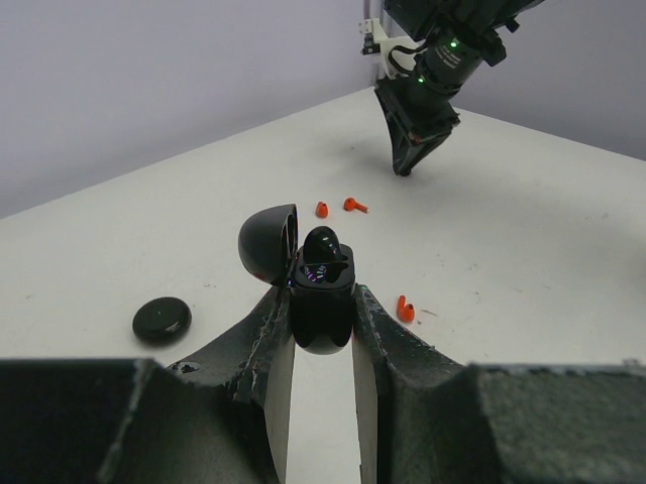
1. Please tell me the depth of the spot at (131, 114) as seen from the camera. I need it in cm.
Roughly 56.7 centimetres
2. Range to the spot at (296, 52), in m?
Roughly 0.725 metres
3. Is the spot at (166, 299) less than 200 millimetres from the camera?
Nope
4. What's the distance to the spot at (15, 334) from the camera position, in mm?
Roughly 350 millimetres
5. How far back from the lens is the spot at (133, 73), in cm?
Roughly 54.4 centimetres
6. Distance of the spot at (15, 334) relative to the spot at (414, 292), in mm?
Roughly 367 millimetres
